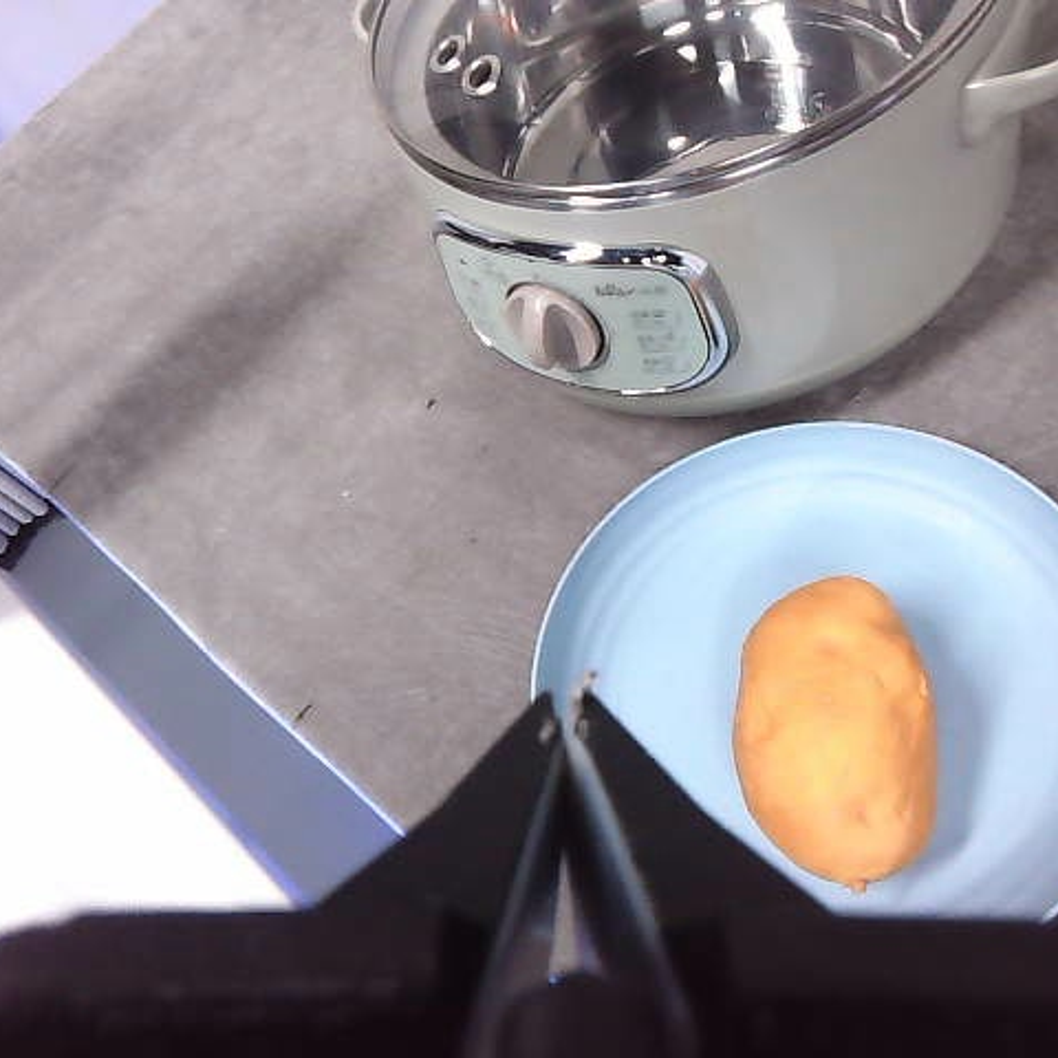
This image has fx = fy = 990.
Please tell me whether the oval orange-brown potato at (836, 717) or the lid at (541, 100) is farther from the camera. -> The lid, by depth.
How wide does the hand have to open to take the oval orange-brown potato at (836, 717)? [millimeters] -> Somewhere near 58 mm.
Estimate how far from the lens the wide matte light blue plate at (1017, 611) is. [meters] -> About 0.345 m.
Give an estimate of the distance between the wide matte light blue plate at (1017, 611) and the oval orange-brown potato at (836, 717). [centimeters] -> Close to 9.8 cm.
